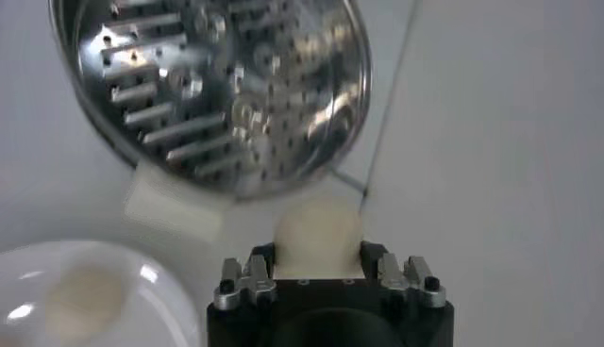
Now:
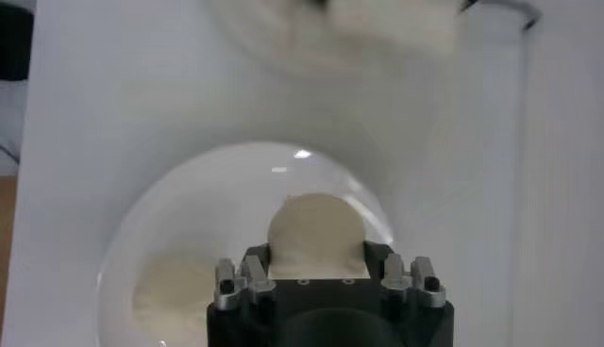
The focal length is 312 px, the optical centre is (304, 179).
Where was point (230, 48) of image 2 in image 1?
[111, 156]
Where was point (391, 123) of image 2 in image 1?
[233, 242]
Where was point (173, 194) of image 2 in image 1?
[0, 269]
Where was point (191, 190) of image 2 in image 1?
[21, 267]
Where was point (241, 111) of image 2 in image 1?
[101, 207]
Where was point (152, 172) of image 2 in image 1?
out of view
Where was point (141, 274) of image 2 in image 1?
out of view
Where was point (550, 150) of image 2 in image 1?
hidden
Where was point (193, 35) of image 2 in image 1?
[81, 139]
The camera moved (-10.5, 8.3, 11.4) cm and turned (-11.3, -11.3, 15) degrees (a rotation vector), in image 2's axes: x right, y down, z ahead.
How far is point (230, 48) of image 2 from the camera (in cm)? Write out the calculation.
In image 1: (111, 156)
Lens distortion: small
Corrected for the turn = (111, 156) rotated by (11.3, 11.3, -15) degrees = (178, 138)
Parallax in y = 138 - 48 = 90 px
Pixels from centre = 138 - 179 = -41 px
Depth = (focal length * move down - pixels from centre * move ahead) / parallax = (312 * 8.3 - (-41) * 11.4) / 90 = (2589.6 - (-467.4)) / 90 = 3057 / 90 = 34.0 cm
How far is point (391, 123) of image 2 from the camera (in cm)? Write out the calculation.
In image 1: (233, 242)
Lens distortion: small
Corrected for the turn = (233, 242) rotated by (11.3, 11.3, -15) degrees = (306, 187)
Parallax in x = 306 - 391 = -85 px
Pixels from centre = 306 - 304 = 2 px
Depth = (focal length * move right - pixels from centre * move ahead) / parallax = (312 * (-10.5) - 2 * 11.4) / (-85) = (-3276 - 22.8) / (-85) = -3298.8 / (-85) = 38.8 cm
